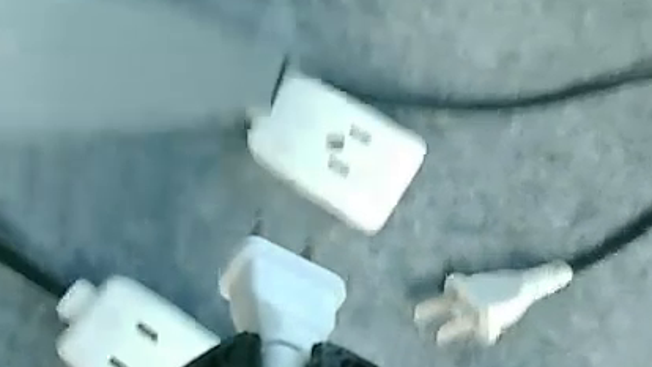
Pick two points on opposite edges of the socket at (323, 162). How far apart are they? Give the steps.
Physical size: about 3.3 cm
Endpoints: (302, 196), (361, 103)
Size in the image = sqrt((361 - 302)^2 + (196 - 103)^2) = 110 px
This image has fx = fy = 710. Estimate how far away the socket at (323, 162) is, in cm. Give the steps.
Distance from the camera = focal length * physical size / size in the image = 710 * 3.3 / 110 = 21.3 cm
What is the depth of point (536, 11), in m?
0.252
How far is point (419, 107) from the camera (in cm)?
24.0
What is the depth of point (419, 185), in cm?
23.6
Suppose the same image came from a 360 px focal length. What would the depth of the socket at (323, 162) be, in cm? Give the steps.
Distance from the camera = focal length * physical size / size in the image = 360 * 3.3 / 110 = 10.8 cm
